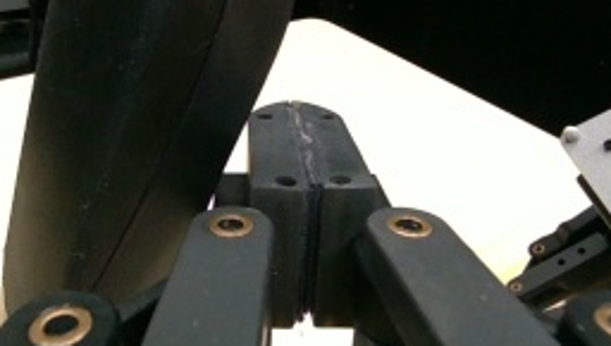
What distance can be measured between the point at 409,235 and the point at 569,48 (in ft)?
3.600

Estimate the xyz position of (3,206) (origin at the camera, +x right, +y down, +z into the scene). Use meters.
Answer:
(-0.208, 0.023, 0.338)

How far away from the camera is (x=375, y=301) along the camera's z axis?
0.257ft

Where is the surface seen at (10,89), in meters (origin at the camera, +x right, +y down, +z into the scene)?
(-0.276, -0.078, 0.454)

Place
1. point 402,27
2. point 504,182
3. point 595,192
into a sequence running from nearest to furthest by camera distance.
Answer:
point 595,192, point 504,182, point 402,27

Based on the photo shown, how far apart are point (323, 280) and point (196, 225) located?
2.5 cm

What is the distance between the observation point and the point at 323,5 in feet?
4.793

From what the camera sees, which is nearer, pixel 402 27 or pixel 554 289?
pixel 554 289

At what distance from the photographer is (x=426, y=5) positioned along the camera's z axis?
4.076ft

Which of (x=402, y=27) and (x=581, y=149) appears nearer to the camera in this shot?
(x=581, y=149)

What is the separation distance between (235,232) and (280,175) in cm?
1.7

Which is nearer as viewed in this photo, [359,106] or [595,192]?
[595,192]

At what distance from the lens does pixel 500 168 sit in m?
0.464

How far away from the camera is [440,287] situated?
0.065 m

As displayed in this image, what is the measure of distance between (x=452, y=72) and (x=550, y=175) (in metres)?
0.826

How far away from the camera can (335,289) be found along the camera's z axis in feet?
0.291

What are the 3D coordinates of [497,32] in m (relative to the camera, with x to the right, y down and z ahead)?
(0.405, -0.301, 1.128)

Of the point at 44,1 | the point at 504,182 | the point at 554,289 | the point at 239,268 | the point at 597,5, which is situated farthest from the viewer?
the point at 44,1

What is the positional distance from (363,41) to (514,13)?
576 millimetres

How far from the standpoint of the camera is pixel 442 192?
0.426 m

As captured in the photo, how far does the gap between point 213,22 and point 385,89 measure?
1.622 feet

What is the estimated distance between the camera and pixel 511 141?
1.647 ft

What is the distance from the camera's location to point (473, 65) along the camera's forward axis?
1.194 metres
